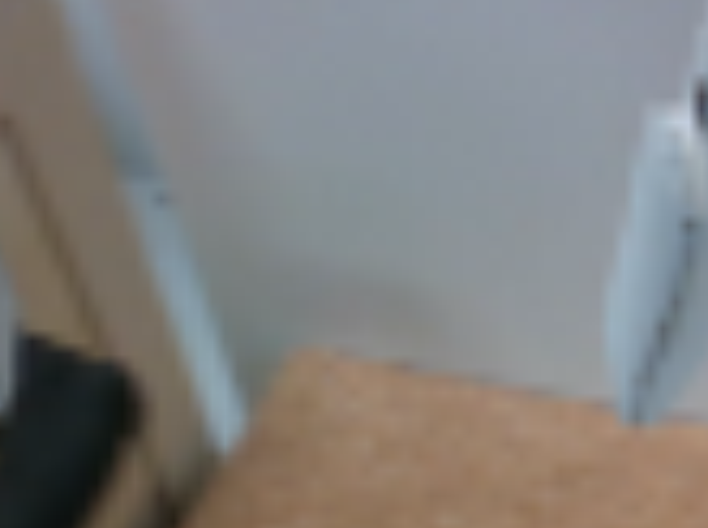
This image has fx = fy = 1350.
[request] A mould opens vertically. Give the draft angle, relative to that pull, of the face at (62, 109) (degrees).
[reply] 2
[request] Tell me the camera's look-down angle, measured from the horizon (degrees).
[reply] 40
